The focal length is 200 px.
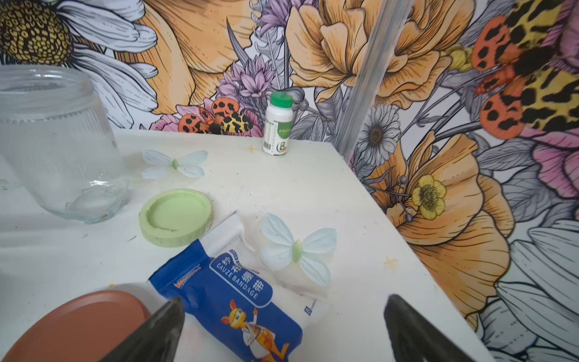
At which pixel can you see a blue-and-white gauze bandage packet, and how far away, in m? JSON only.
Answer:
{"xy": [234, 297], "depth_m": 0.166}

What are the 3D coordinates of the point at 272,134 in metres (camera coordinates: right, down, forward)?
(-0.022, -0.096, 0.379)

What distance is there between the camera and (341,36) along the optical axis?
0.391 meters

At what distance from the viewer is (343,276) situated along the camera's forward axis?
23.3cm

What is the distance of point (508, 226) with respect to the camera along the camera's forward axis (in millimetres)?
229

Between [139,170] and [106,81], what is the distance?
18.2 cm

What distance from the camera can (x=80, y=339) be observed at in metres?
0.142

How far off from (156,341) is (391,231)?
307mm

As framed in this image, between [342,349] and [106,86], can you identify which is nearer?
[342,349]

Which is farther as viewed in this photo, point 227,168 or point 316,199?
point 227,168

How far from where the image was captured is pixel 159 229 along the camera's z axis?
8.86 inches

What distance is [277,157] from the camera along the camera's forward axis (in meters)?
0.407

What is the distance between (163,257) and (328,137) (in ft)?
1.434

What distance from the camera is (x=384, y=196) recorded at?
1.354ft

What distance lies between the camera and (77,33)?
0.314 meters

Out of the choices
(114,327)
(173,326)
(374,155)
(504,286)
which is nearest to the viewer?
(173,326)

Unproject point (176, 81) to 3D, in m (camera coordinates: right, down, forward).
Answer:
(-0.203, -0.188, 0.380)

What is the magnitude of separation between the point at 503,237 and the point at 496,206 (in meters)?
0.034
